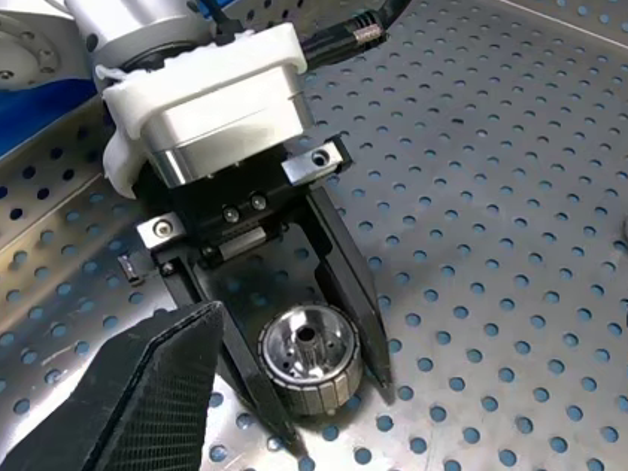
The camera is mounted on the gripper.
Is the roller seen at (x=311, y=364) in excess of 0.3 m from the lens?
[A] No
[B] Yes
-> A
What's the z-distance of pixel (x=594, y=413) from the camera?
[A] 0.14 m
[B] 0.22 m
-> B
what is distance of pixel (x=379, y=170) to the camera
[A] 0.45 m
[B] 0.30 m
[C] 0.68 m
[D] 1.03 m
-> B
Of the two, pixel (x=105, y=270) and pixel (x=187, y=370), which one is farther back?
[A] pixel (x=187, y=370)
[B] pixel (x=105, y=270)
-> B
